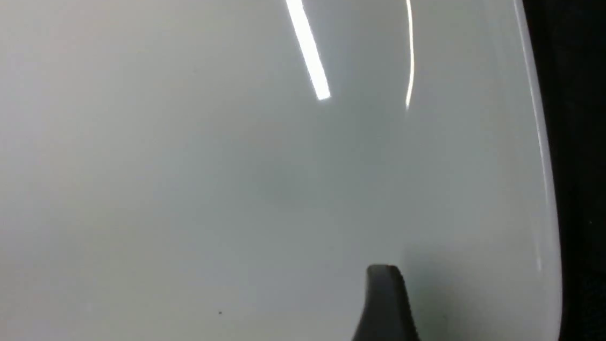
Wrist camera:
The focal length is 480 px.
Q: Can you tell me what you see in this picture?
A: I see a close view of a shiny, pale grey surface with bright light reflections, a dark area along the right side and a black gripper finger tip at the bottom.
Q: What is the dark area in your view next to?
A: It is next to the right-hand edge of the pale, shiny surface.
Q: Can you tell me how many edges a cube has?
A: A cube has twelve edges.
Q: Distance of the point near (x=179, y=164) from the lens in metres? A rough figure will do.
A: about 0.16m
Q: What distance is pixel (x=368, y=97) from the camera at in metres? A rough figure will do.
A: about 0.15m
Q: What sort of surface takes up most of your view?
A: A smooth, glossy, pale grey surface
